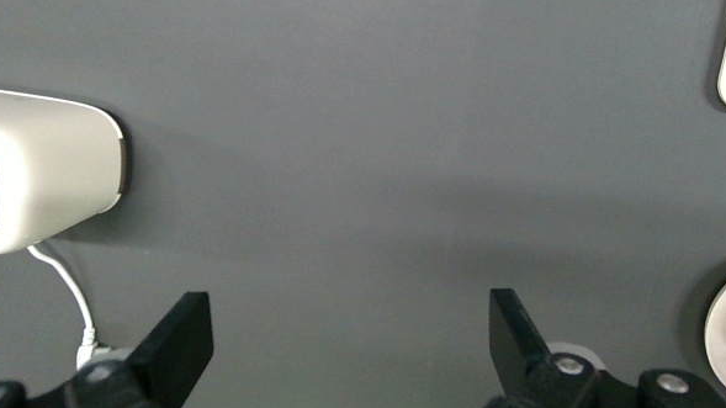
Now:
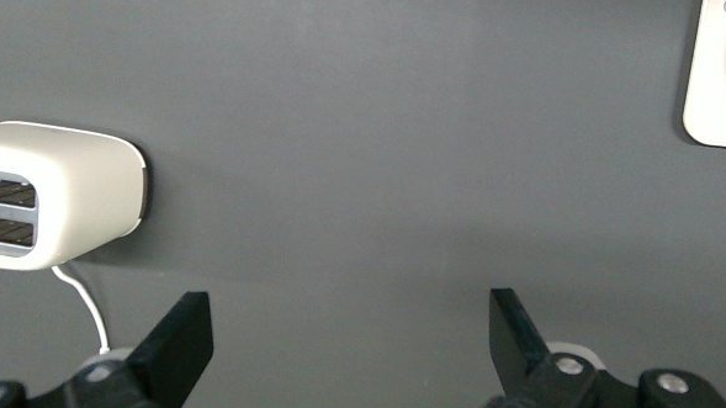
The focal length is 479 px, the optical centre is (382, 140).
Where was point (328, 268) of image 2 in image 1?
[325, 245]
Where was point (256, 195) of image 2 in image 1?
[246, 168]
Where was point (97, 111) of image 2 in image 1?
[67, 76]
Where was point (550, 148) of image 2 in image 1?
[568, 117]
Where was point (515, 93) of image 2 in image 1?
[532, 55]
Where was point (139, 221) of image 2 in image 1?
[119, 196]
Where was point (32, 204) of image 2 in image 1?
out of view
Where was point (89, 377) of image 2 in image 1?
on the gripper
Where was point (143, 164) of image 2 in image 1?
[120, 135]
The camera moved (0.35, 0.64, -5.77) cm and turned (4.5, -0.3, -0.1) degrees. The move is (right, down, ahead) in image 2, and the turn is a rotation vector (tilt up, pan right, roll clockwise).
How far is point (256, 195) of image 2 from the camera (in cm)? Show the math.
Match in image 1: (246, 168)
Lens distortion: small
Corrected for the turn = (246, 168) rotated by (-4.5, 0.3, 0.1) degrees = (248, 206)
Disparity in y = 206 - 195 = 11 px
Pixels from centre = 206 - 140 = 66 px
Depth = (focal length · move down - pixels from centre · move ahead) / disparity = (479 · 0.64 - 66 · (-5.77)) / 11 = (306.56 - (-380.82)) / 11 = 687.38 / 11 = 62.5 cm
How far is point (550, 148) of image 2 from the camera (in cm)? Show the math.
Match in image 1: (568, 117)
Lens distortion: small
Corrected for the turn = (568, 117) rotated by (-4.5, 0.3, 0.1) degrees = (571, 155)
Disparity in x = 571 - 550 = 21 px
Pixels from centre = 571 - 382 = 189 px
Depth = (focal length · move right - pixels from centre · move ahead) / disparity = (479 · 0.35 - 189 · (-5.77)) / 21 = (167.65 - (-1090.53)) / 21 = 1258.18 / 21 = 59.9 cm
